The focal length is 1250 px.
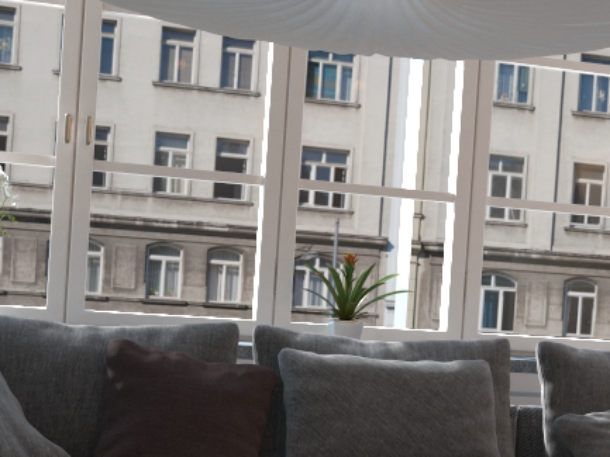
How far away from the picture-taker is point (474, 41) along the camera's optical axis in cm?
220

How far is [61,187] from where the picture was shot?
14.0 feet

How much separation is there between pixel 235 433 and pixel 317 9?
1.62m

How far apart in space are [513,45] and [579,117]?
174ft

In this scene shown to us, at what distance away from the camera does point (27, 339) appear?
3608 millimetres

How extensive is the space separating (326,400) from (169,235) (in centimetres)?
5638

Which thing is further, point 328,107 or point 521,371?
point 328,107

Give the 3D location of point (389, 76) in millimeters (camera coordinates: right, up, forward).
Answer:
(3948, 7015, 58258)

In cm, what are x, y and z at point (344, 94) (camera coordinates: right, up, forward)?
(188, 618, 5865)

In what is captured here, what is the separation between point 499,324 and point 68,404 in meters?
51.2

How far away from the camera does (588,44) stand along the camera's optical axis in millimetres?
2204

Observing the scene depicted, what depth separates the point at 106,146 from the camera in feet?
198

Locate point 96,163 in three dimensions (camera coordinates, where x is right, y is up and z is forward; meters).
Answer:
(-0.69, 0.21, 4.29)

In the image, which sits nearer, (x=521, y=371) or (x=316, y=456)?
(x=316, y=456)

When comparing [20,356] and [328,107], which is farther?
[328,107]

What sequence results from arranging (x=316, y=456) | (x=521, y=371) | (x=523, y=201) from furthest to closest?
(x=523, y=201) > (x=521, y=371) > (x=316, y=456)

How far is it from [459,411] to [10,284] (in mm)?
58225

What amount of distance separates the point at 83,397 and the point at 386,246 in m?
54.3

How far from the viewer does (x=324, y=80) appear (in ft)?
193

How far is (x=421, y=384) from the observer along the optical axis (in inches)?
143

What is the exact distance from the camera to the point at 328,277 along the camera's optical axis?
2286 inches

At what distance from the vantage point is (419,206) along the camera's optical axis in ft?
181

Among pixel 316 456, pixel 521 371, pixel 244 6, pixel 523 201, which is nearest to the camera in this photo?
pixel 244 6
